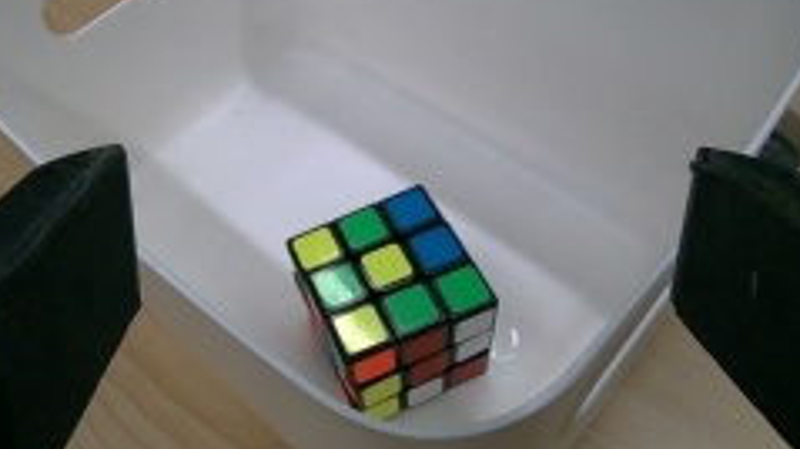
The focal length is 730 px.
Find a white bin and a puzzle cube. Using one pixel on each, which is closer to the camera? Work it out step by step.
White bin: at (440, 18), depth ~ 32.8 cm
Puzzle cube: at (393, 289), depth ~ 25.0 cm
Compare the depths: 25.0 < 32.8
Closer to the camera: puzzle cube
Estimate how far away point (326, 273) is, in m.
0.26
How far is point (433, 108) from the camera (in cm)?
36.6
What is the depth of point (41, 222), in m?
0.08
